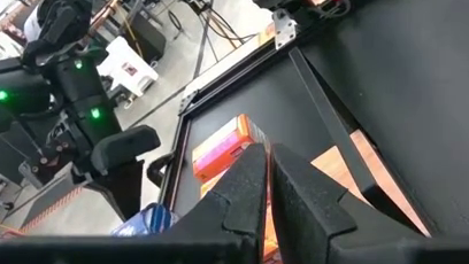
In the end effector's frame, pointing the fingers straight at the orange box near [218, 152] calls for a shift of 0.025 m left and 0.127 m down.
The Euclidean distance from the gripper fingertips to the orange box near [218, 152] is 0.269 m.
